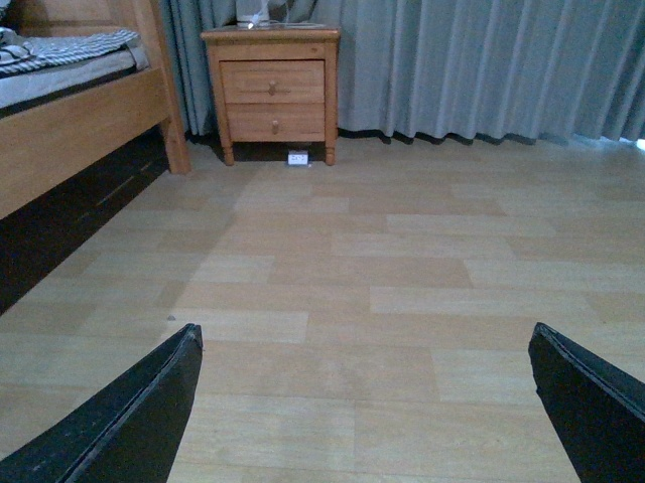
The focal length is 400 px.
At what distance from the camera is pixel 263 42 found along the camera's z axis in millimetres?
1637

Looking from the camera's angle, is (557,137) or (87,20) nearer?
(87,20)

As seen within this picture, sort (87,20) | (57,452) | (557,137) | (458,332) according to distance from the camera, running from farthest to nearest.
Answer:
(557,137)
(87,20)
(458,332)
(57,452)

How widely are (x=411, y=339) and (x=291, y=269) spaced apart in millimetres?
375

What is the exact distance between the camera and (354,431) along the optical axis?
2.150 ft

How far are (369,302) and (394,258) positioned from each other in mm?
210

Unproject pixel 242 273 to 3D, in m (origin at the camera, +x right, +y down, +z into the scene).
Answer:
(-0.210, 0.071, 1.044)

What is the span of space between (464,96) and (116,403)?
2.216 metres

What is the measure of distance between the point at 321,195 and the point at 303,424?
934 mm

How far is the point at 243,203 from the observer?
141.1cm

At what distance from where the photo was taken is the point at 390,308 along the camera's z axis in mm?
920

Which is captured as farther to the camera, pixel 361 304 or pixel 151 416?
pixel 361 304

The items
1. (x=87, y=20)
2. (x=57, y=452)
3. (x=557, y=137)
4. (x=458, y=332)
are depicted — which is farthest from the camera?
(x=557, y=137)

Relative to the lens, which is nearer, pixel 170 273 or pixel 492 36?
pixel 170 273

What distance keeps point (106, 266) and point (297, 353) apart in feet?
2.035

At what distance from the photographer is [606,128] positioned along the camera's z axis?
6.589 ft

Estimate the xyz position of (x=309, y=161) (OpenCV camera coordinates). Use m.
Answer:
(-0.058, -0.376, 1.780)

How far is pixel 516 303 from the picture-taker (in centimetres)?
93.9

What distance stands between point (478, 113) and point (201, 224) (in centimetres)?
153.7

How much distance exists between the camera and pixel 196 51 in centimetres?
182.2

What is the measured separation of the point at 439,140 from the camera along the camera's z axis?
6.716 ft

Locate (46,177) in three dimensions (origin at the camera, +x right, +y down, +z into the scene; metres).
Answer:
(-0.638, -0.159, 0.918)

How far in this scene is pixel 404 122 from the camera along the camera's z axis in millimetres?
2070
